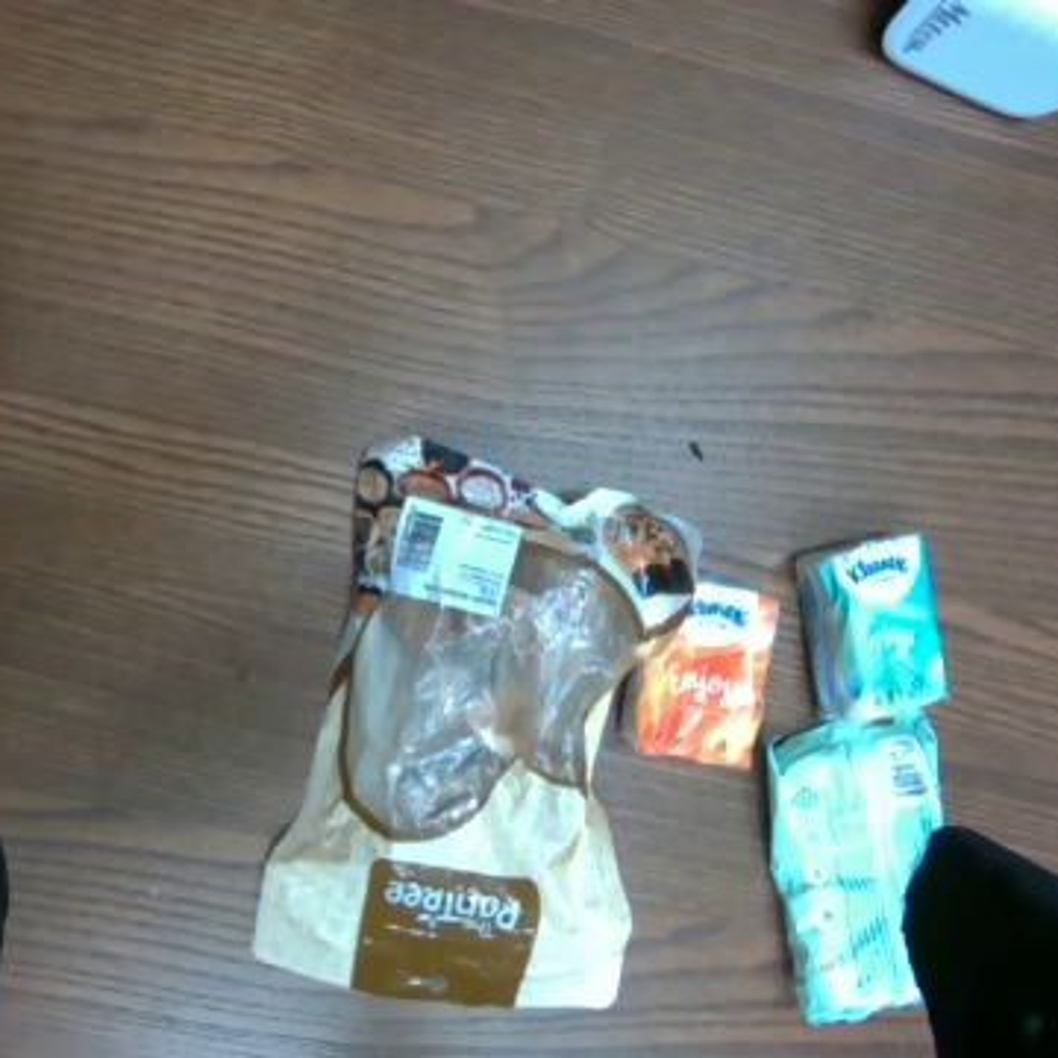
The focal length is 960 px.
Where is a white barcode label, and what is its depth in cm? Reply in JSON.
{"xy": [454, 553], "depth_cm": 37.8}
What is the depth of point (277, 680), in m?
0.400
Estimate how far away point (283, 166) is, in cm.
40.3
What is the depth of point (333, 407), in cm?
40.3
